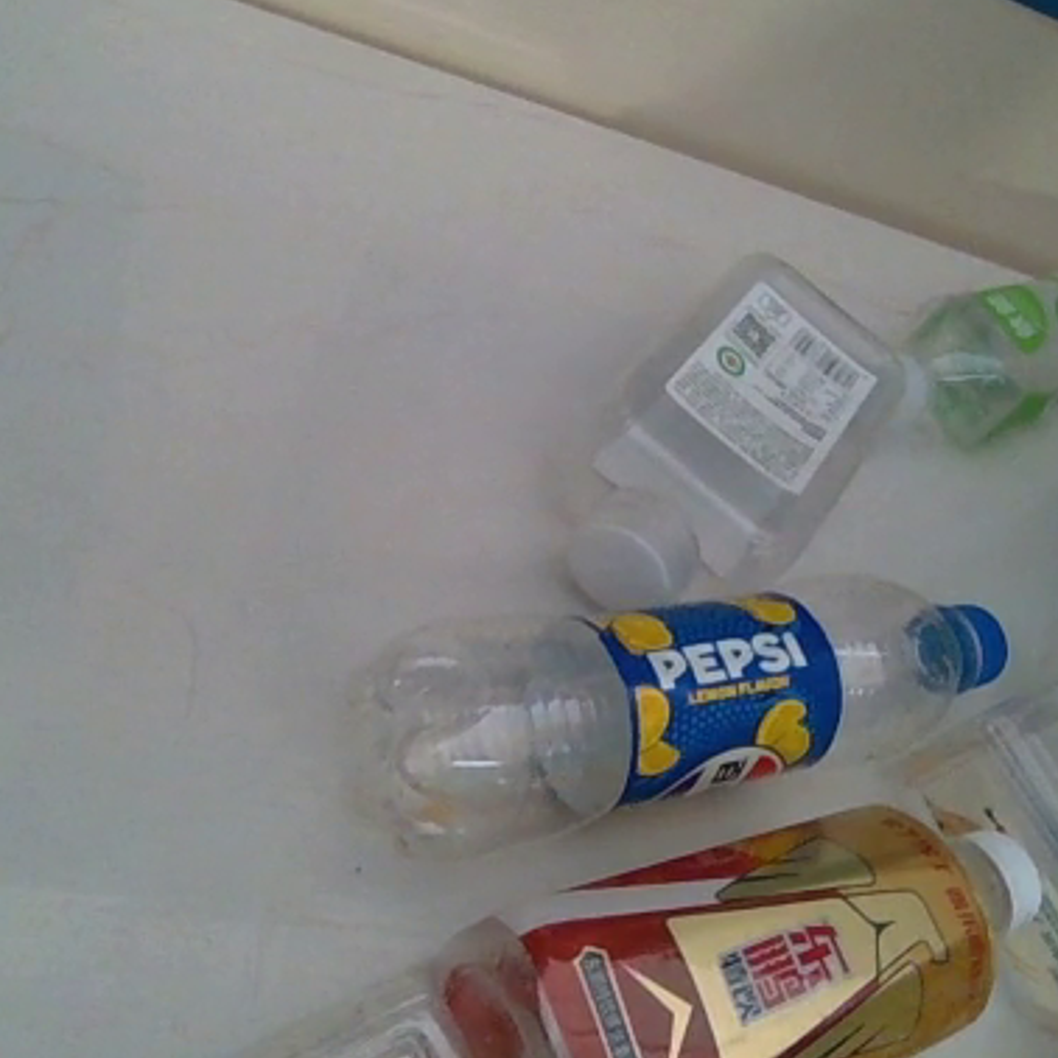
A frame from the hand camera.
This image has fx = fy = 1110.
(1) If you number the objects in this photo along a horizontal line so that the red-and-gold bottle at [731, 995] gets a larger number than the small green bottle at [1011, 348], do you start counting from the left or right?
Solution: right
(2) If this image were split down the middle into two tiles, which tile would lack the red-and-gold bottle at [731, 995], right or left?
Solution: left
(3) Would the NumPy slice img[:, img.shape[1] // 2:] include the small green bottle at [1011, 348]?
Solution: yes
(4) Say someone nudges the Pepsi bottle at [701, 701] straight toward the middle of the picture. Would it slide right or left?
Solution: left
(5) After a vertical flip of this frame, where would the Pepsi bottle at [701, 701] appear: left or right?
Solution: right
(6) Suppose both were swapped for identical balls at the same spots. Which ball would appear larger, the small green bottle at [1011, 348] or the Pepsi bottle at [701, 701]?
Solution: the Pepsi bottle
